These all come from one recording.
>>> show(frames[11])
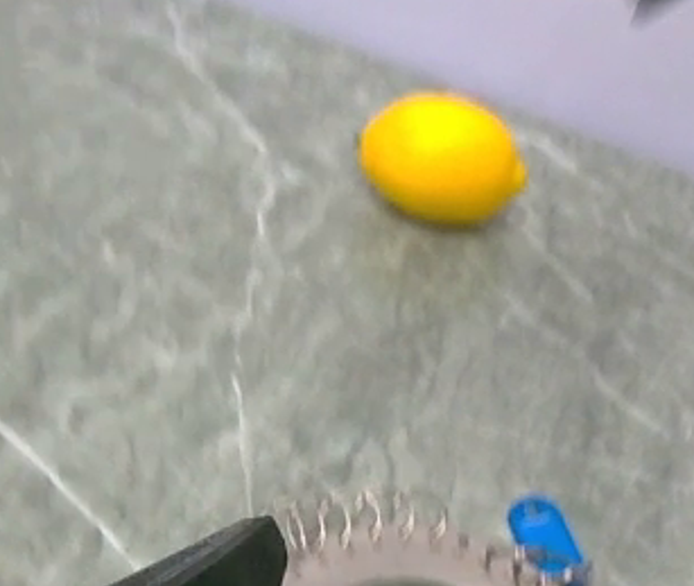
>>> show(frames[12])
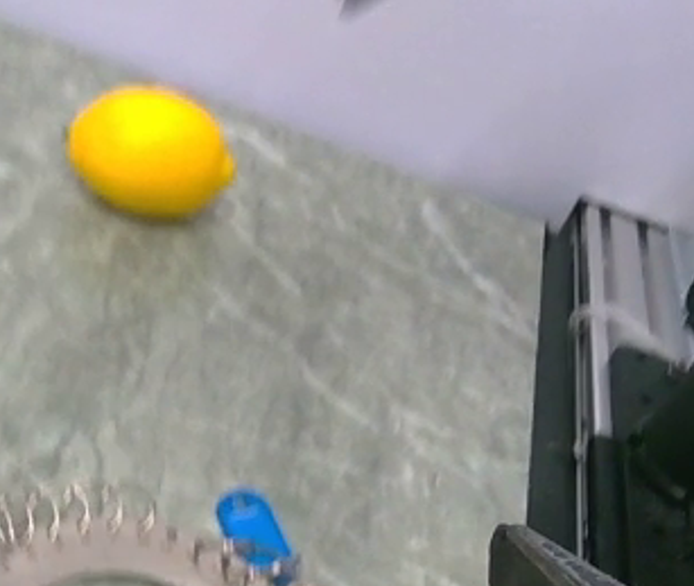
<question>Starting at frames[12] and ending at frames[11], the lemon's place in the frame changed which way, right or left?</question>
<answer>right</answer>
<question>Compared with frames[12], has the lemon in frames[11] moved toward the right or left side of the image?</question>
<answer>right</answer>
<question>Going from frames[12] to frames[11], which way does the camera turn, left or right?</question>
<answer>left</answer>
